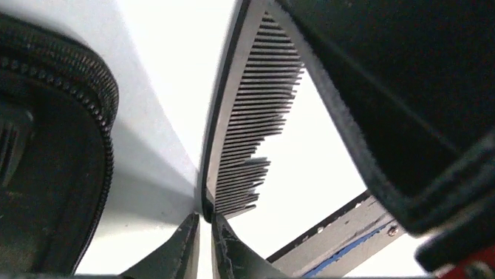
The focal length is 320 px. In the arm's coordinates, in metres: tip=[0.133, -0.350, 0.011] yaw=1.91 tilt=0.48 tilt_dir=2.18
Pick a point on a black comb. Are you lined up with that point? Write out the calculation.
Black comb: pixel (261, 69)
Going straight down, the gripper lands at: (198, 215)
Error right in the picture: about 0.025 m
Error up in the picture: about 0.067 m
Picture right, in the arm's axes = (cos(yaw), sin(yaw)) = (cos(1.91), sin(1.91)) = (-0.333, 0.943)
Picture up, in the arm's axes = (-sin(yaw), cos(yaw)) = (-0.943, -0.333)
Move = error right * picture right + error up * picture up = 0.025 * (-0.333, 0.943) + 0.067 * (-0.943, -0.333) = (-0.072, 0.001) m
Goal = tip + move = (0.133, -0.350) + (-0.072, 0.001) = (0.061, -0.349) m
Length of the move = sqrt((-0.072)^2 + 0.001^2) = 0.072 m
Lined up (within 0.02 m)? 0.072 >= 0.02, so no
